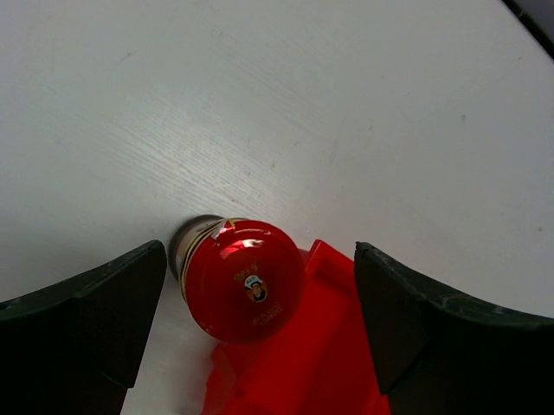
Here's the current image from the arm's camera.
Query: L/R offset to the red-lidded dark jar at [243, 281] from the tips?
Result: Left: 0.008 m.
